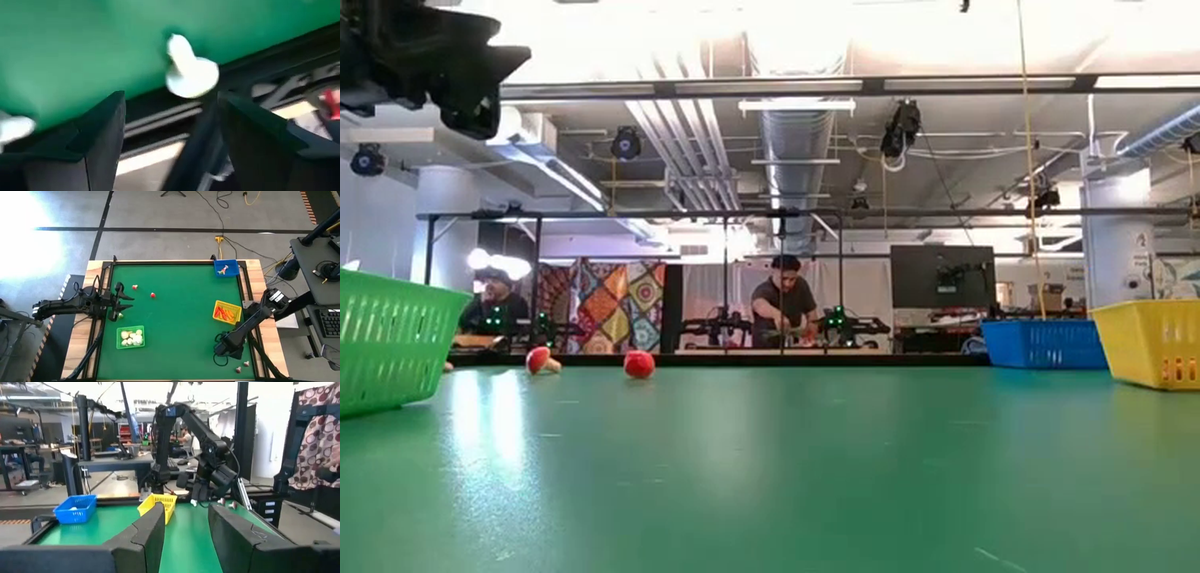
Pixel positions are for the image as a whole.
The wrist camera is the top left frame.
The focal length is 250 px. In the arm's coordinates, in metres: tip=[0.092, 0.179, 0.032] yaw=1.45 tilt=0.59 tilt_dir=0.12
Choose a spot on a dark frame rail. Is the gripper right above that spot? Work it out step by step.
Dark frame rail: pixel (307, 49)
Going straight down, the gripper lands at: (162, 37)
Error right in the image ≈ 0.092 m
Error up in the image ≈ -0.019 m
Image right, in the arm's axes = (cos(yaw), sin(yaw)) = (cos(1.45), sin(1.45)) = (0.121, 0.993)
Image up, in the arm's axes = (-sin(yaw), cos(yaw)) = (-0.993, 0.121)
Move = error right * image right + error up * image up = 0.092 * (0.121, 0.993) + (-0.019) * (-0.993, 0.121) = (0.030, 0.089) m
Target = tip + move = (0.092, 0.179) + (0.030, 0.089) = (0.122, 0.268) m
Length of the move = sqrt(0.030^2 + 0.089^2) = 0.094 m
Lined up (within 0.02 m)? 0.094 >= 0.02, so no
